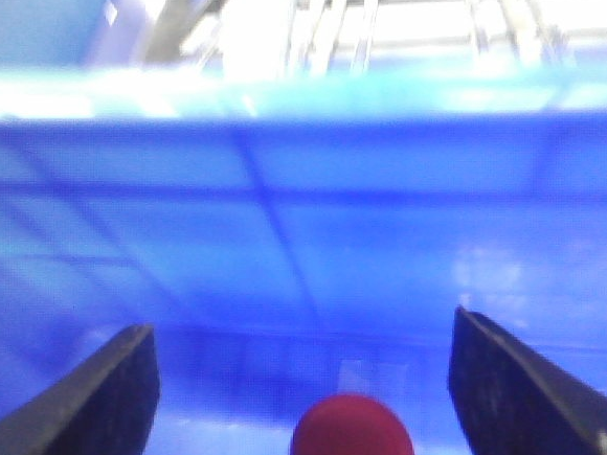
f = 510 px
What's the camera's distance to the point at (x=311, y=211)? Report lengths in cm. 15.2cm.
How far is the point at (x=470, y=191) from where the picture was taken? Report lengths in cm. That's 13.4cm.
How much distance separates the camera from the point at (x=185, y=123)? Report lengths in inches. That's 4.9in.
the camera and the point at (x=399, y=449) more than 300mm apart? no
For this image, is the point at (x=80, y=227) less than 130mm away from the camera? no
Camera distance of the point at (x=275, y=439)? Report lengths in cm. Close to 23.7cm.
